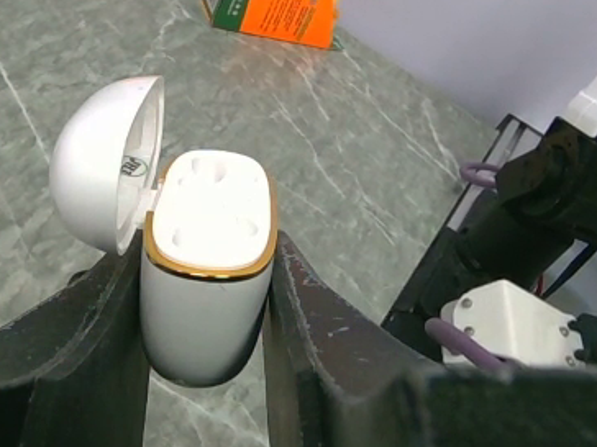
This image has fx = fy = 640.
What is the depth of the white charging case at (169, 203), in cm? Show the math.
True size ≈ 5.3 cm
Edge pixels: (101, 91), (254, 343)
Size in the image = √((254 - 101)² + (343 - 91)²) = 295 px
Depth = focal length × true size / size in the image = 640 × 5.3 / 295 = 11.5 cm
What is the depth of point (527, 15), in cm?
69.5
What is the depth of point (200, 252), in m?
0.104
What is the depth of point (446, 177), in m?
0.605
